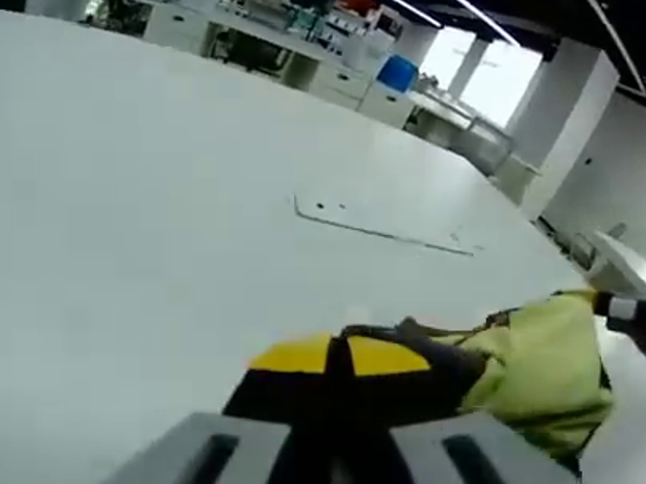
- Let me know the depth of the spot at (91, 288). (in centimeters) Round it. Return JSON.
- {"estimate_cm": 18}
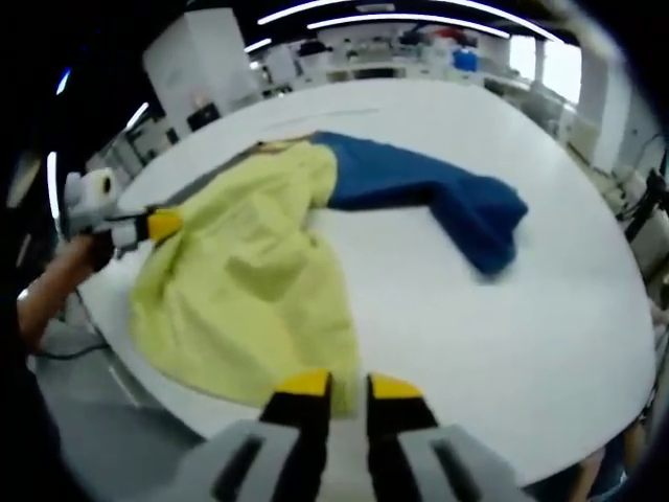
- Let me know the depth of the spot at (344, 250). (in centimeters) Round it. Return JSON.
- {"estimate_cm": 18}
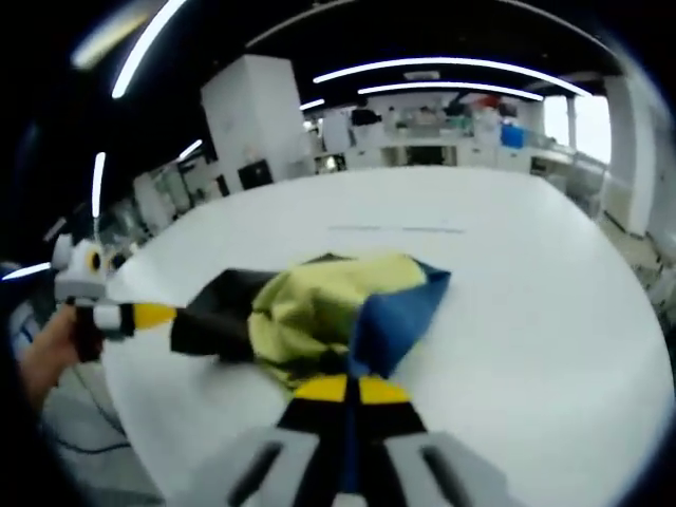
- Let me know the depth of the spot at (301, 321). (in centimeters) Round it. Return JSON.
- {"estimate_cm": 19}
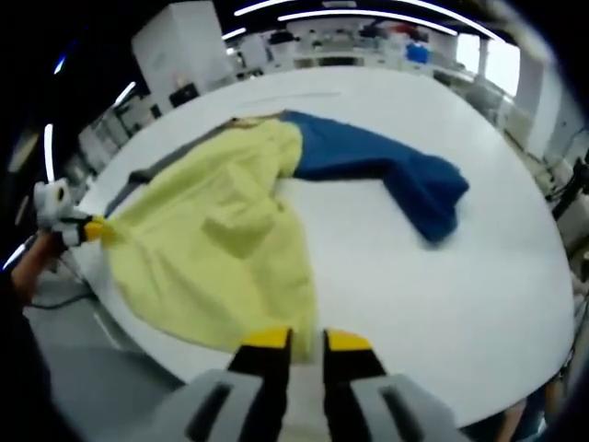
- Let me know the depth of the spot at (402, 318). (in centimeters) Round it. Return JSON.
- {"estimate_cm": 11}
